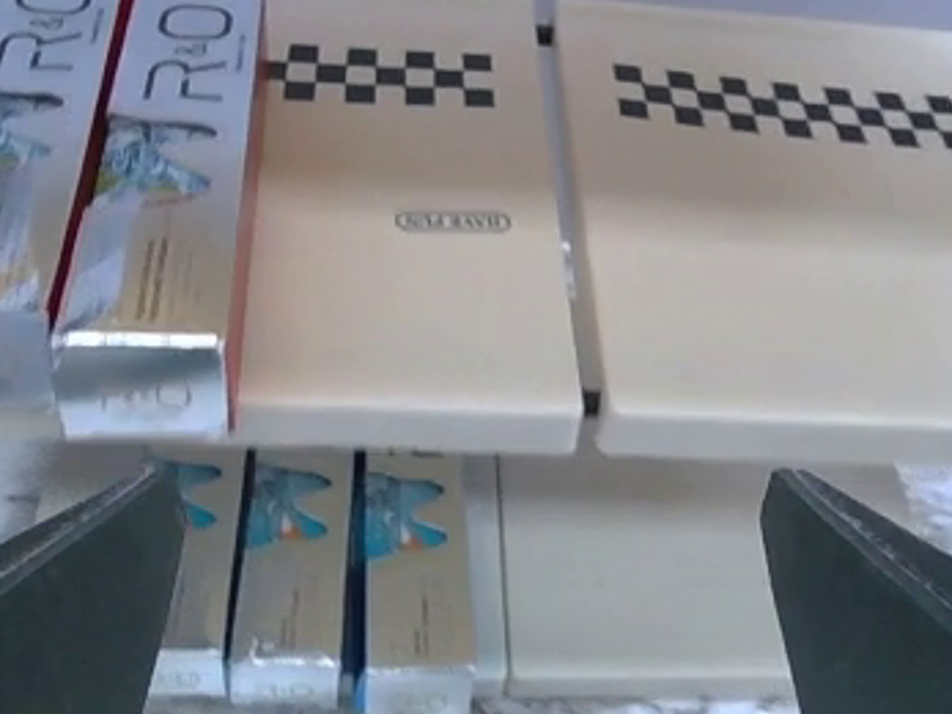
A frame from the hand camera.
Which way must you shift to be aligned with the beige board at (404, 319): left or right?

Left.

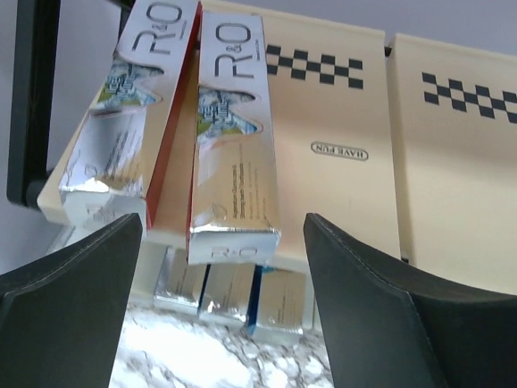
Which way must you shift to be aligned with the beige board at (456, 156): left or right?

Right.

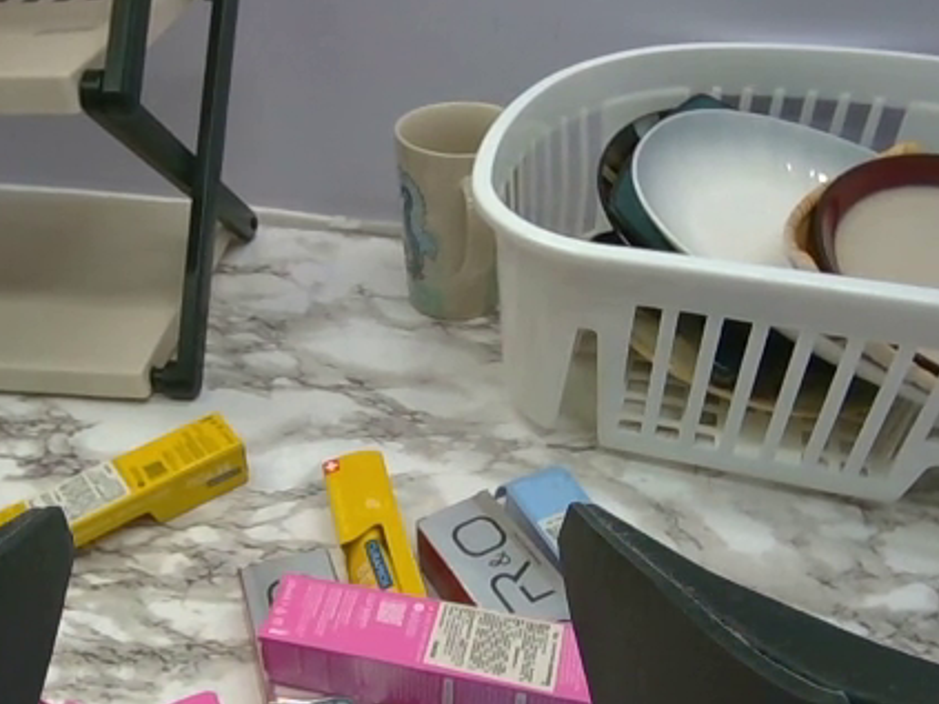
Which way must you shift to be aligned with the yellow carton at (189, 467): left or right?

Left.

